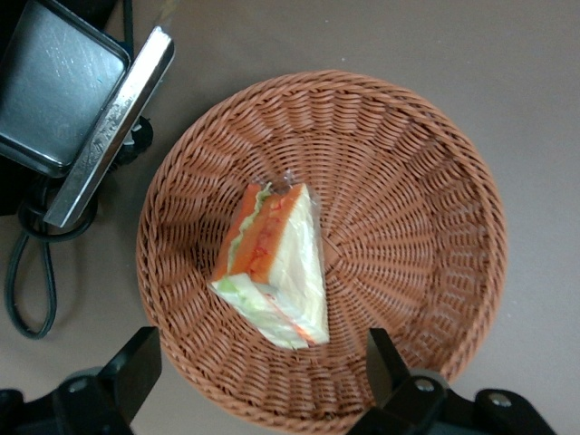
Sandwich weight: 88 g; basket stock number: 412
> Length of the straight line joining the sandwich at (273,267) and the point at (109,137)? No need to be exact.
roughly 0.15 m
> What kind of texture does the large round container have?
It has a woven wicker texture, with strands radiating out from the centre.
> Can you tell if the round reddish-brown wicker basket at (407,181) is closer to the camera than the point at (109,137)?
no
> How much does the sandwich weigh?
88 g
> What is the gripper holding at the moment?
Nothing; it's open and empty.
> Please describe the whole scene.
A round reddish-brown wicker basket sits on a plain greyish surface with a wrapped sandwich inside it. Black gripper fingers reach in from the bottom edge. At the upper left are a silver metal object with a long bar and a looped black cable.
